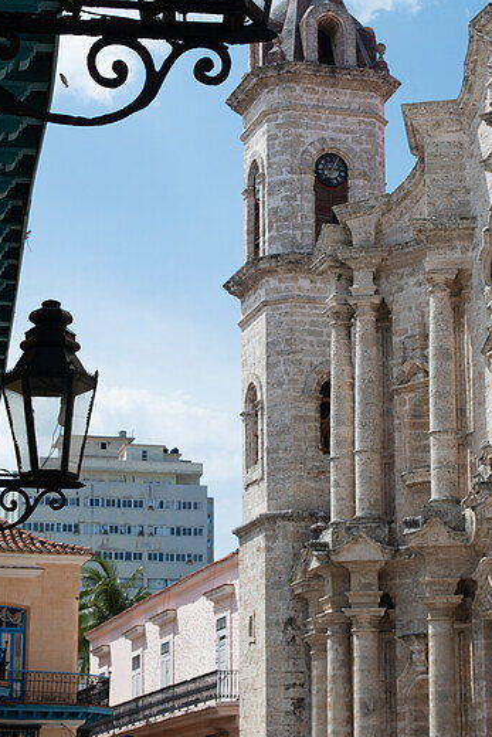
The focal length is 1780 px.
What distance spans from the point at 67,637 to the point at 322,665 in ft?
32.9

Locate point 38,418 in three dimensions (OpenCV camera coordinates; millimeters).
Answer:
(-1064, 258, 9177)

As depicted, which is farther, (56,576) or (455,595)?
(56,576)

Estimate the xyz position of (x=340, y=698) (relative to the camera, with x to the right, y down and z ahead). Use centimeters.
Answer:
(184, 637, 3444)

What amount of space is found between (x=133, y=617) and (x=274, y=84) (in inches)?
902

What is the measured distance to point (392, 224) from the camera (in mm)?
36307

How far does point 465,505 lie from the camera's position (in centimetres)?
3105

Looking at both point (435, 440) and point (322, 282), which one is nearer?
point (435, 440)

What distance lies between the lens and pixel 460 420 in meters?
32.8

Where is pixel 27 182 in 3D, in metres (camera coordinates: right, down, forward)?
(-1.54, -1.32, 12.62)

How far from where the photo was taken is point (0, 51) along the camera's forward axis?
3.89 meters

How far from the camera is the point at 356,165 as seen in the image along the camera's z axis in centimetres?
4127

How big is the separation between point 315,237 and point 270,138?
2.64 m

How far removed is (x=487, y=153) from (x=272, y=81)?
10370 mm

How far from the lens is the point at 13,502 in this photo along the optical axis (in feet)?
32.1

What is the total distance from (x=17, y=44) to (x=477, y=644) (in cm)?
2826

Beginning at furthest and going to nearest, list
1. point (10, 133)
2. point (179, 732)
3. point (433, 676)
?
point (179, 732) → point (433, 676) → point (10, 133)

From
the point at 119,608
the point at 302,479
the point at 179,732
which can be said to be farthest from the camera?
the point at 119,608

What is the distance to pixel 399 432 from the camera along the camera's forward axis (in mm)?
34815

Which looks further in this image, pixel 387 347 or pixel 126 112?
pixel 387 347

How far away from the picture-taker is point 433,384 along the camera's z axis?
107ft

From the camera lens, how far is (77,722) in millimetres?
42650

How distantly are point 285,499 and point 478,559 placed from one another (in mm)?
7886
